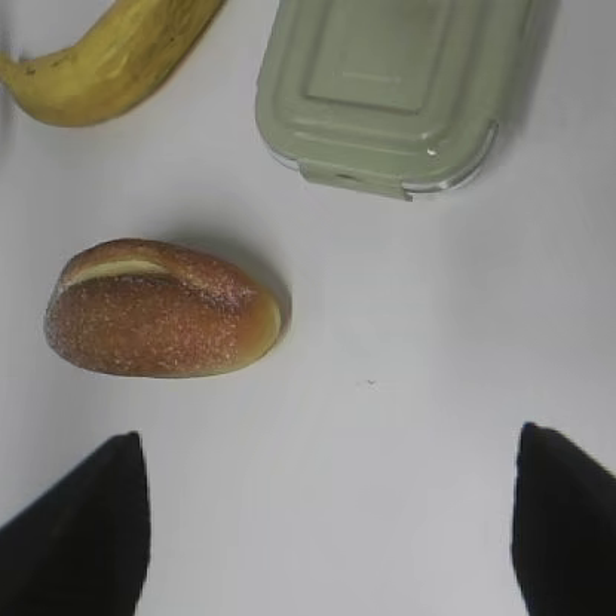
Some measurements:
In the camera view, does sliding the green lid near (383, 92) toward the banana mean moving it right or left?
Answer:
left
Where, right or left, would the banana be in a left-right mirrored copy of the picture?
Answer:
right
